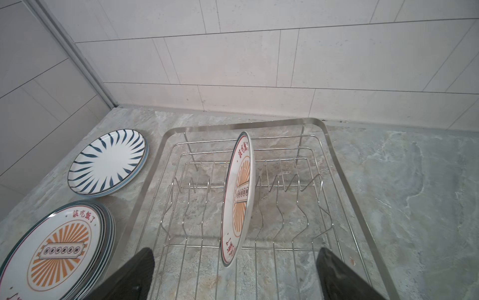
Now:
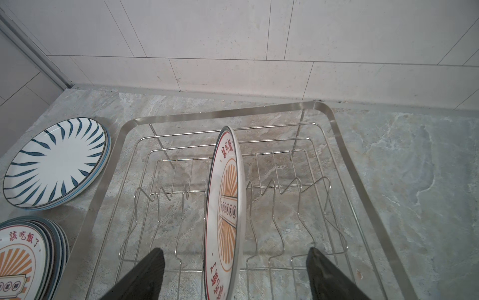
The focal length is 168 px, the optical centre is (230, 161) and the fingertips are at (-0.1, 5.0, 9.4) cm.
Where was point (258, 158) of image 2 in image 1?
[267, 165]
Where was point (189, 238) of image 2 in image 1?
[208, 225]
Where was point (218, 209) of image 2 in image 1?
[233, 198]
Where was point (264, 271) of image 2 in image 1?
[270, 254]
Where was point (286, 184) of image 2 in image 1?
[289, 184]
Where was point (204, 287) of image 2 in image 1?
[219, 261]
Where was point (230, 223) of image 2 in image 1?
[244, 200]
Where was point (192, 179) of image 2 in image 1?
[212, 179]
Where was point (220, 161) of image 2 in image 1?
[237, 161]
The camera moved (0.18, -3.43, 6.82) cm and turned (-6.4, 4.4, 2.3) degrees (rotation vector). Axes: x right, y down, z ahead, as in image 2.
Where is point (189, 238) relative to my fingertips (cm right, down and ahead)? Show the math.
Same point in image 1: (208, 225)
Lens distortion: small
Without the rotation = (208, 225) rotated by (6.4, -4.4, -2.3) degrees = (198, 206)
Parallax in y = 206 − 238 = -32 px
Pixels from centre = 206 − 161 = 45 px
Depth = (focal length × move down − pixels from centre × move ahead) ÷ parallax = (168 × (-3.43) − 45 × 6.82) ÷ (-32) = (-576.24 − 306.9) ÷ (-32) = -883.14 ÷ (-32) = 27.6 cm
Right of the camera ≈ -6.6 cm
Down from the camera ≈ 11.8 cm
Offset = (right, down, depth) − fingertips = (-6.6, 11.8, 27.6) − (-0.1, 5.0, 9.4) = (-6.5, 6.8, 18.2) cm
Between the fingers? no
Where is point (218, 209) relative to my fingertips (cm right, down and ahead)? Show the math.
Same point in image 1: (233, 198)
Lens distortion: small
Without the rotation = (233, 198) rotated by (6.4, -4.4, -2.3) degrees = (221, 179)
Parallax in y = 179 − 209 = -30 px
Pixels from centre = 179 − 161 = 18 px
Depth = (focal length × move down − pixels from centre × move ahead) ÷ parallax = (168 × (-3.43) − 18 × 6.82) ÷ (-30) = (-576.24 − 122.76) ÷ (-30) = -699 ÷ (-30) = 23.3 cm
Right of the camera ≈ -1.7 cm
Down from the camera ≈ 6.2 cm
Offset = (right, down, depth) − fingertips = (-1.7, 6.2, 23.3) − (-0.1, 5.0, 9.4) = (-1.6, 1.2, 13.9) cm
Between the fingers? no
